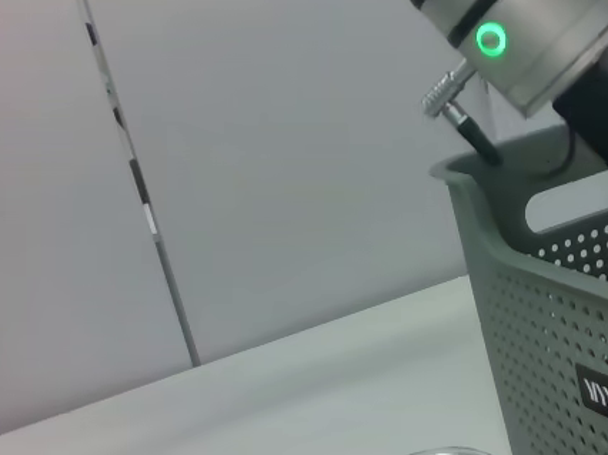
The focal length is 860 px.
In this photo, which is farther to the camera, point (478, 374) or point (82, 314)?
point (82, 314)

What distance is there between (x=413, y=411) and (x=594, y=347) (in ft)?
0.97

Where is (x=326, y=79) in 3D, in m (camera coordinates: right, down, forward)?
(0.022, -0.149, 0.874)

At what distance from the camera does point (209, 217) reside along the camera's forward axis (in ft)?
2.86

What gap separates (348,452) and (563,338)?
25.7 cm

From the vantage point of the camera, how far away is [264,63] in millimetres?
854

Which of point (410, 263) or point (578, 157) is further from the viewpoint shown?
point (410, 263)

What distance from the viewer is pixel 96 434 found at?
77.4cm

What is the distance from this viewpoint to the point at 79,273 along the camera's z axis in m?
0.85

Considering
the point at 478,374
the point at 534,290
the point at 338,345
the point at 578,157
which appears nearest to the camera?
the point at 534,290

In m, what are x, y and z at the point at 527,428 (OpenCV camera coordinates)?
(0.125, 0.113, 0.476)

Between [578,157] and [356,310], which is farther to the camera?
[356,310]

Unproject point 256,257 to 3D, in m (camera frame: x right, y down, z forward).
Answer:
(-0.049, 0.031, 0.891)

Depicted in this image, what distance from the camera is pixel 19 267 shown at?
836 millimetres

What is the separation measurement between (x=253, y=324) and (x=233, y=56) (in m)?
0.27

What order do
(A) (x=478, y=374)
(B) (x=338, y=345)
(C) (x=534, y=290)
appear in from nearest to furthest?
(C) (x=534, y=290) → (A) (x=478, y=374) → (B) (x=338, y=345)

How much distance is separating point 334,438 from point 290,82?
1.241ft

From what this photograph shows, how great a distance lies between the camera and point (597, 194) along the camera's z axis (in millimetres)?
797

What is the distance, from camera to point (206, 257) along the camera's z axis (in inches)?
34.57

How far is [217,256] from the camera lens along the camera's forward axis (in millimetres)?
881

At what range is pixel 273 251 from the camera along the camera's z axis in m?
0.90

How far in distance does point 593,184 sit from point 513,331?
39.6 centimetres

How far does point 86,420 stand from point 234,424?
178 millimetres
